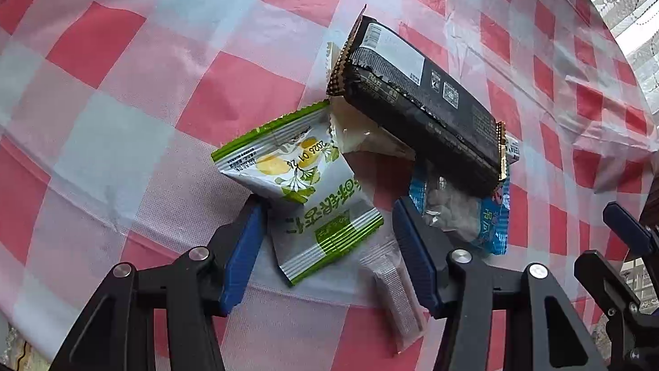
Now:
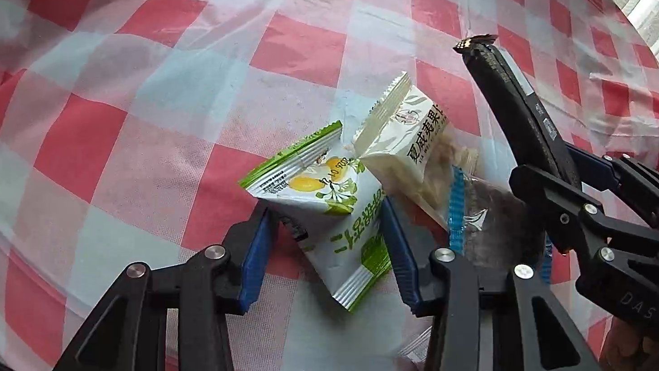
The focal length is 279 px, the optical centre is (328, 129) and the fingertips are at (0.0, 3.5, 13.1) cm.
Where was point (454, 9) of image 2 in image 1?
out of view
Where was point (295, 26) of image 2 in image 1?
out of view
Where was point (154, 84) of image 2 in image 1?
[172, 0]
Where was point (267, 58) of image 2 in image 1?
out of view
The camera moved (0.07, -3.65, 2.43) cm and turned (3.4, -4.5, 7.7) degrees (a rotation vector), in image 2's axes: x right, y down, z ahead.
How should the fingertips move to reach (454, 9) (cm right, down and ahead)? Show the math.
Same point in image 1: out of view, so can't triangulate
Estimated depth ~ 25.6 cm
Right of the camera ~ 13.4 cm
Down from the camera ~ -12.8 cm
Offset = (right, down, depth) - fingertips = (13.4, -12.8, 25.6) - (0.0, 3.5, 13.1) = (13.4, -16.3, 12.5) cm
Between the fingers? no
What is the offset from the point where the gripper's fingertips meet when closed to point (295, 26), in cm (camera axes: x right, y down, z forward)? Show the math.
Same point in image 1: out of view, so can't triangulate
Estimated depth ~ 19.0 cm
Right of the camera ~ -2.4 cm
Down from the camera ~ -7.4 cm
Offset = (right, down, depth) - fingertips = (-2.4, -7.4, 19.0) - (0.0, 3.5, 13.1) = (-2.4, -10.9, 5.9) cm
Between the fingers? no
